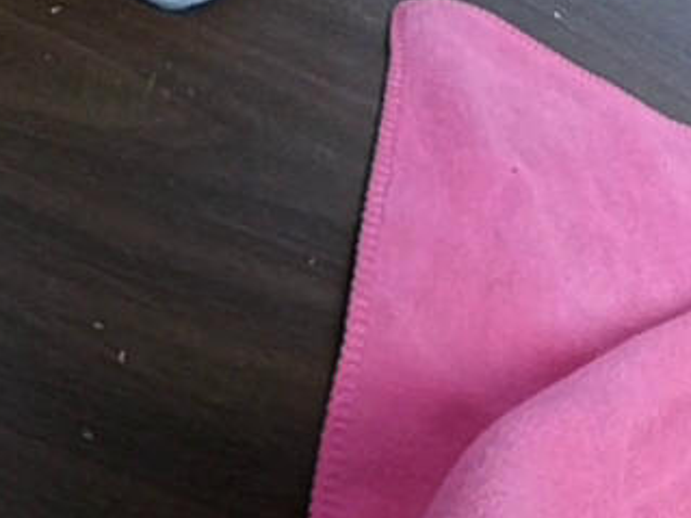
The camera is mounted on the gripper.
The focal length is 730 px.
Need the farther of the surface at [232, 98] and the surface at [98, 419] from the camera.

the surface at [232, 98]

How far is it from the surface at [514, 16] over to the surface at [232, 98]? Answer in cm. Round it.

13 cm

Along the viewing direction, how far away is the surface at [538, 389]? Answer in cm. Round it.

19 cm

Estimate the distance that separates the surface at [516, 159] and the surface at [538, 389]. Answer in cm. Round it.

8 cm

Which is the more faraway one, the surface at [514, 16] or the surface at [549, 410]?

the surface at [514, 16]

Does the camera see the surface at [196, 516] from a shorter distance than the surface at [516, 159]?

yes

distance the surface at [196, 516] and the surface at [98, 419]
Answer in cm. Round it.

3 cm

